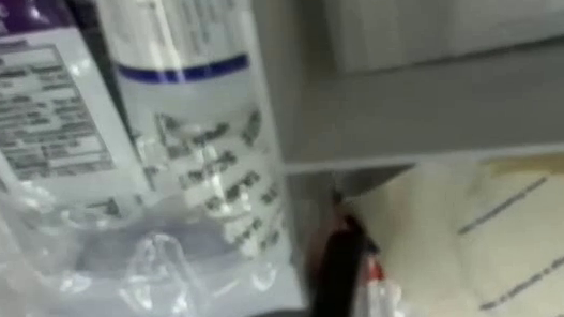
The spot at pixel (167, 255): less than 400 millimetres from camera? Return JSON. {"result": true}
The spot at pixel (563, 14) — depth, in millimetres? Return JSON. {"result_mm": 143}
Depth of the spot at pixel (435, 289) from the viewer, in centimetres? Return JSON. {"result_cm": 15.6}
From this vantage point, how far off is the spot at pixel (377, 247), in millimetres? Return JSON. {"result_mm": 154}
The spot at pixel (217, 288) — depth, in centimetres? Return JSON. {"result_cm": 19.7}
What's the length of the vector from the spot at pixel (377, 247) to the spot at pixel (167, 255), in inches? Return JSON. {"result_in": 2.3}
